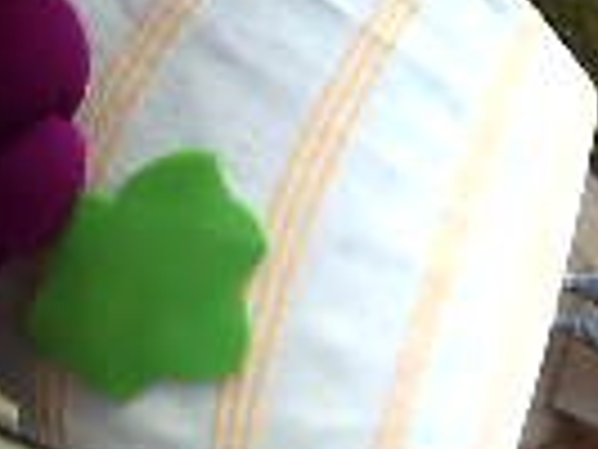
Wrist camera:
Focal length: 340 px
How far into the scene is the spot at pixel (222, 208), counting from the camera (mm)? 103 millimetres
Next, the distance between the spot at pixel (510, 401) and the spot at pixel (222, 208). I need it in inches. 6.7 inches
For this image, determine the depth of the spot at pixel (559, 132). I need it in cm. 14.4 centimetres
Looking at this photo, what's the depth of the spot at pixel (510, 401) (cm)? 14.7 centimetres
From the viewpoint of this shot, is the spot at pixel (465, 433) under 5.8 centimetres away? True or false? false
